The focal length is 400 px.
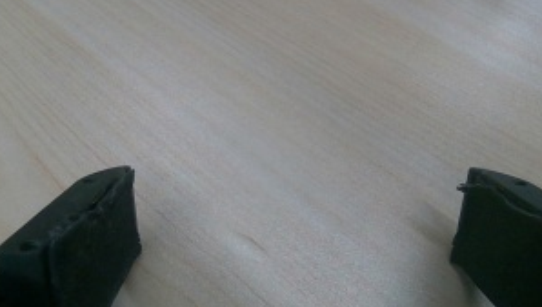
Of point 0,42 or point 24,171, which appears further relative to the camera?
point 0,42

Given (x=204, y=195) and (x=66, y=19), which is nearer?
(x=204, y=195)

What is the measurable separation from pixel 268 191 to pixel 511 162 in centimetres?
7.1

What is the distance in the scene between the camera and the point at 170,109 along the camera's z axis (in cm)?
12.2

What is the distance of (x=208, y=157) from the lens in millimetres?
114

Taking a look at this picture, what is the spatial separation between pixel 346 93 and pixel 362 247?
50 mm

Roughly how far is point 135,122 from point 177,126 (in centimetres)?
1.3

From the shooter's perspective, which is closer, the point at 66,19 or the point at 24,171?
the point at 24,171

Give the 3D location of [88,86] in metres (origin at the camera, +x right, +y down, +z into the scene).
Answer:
(-0.059, -0.022, 0.126)

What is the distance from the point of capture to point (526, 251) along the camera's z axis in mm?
67

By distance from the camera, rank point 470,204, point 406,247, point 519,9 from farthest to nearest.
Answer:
point 519,9 > point 406,247 > point 470,204

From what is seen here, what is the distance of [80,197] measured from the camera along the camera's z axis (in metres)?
0.07

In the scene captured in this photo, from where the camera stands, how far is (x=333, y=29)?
0.14m

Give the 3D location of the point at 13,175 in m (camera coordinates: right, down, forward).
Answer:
(-0.073, 0.006, 0.110)

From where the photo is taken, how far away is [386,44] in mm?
137

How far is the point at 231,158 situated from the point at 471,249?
0.06 meters

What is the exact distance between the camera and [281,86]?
127mm

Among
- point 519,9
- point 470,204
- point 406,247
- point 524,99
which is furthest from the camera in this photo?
point 519,9

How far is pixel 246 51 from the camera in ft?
0.44

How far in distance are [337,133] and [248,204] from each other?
0.04 meters

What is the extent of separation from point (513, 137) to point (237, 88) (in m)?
0.09

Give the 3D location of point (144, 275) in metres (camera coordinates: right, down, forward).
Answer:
(-0.032, 0.030, 0.097)

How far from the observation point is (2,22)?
0.14 metres
